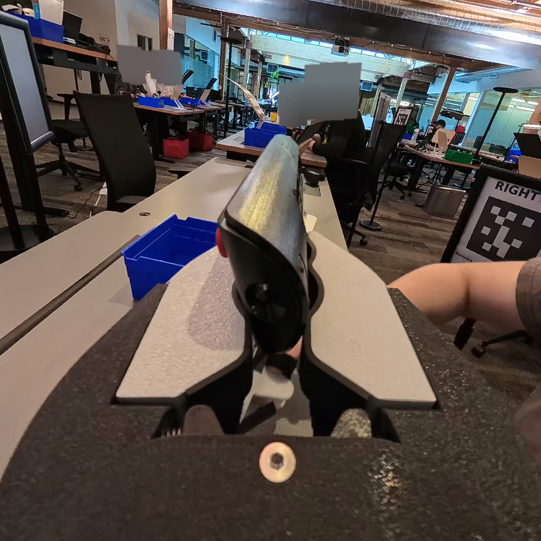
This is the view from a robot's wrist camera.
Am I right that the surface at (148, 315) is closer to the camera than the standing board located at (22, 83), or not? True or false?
true
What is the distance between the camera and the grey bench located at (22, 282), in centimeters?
~56.4 cm
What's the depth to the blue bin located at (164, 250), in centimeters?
~66.6 cm
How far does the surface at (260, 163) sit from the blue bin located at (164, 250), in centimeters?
~59.4 cm
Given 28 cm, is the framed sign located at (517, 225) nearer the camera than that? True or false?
false
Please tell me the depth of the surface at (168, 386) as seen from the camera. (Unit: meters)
~0.067 m
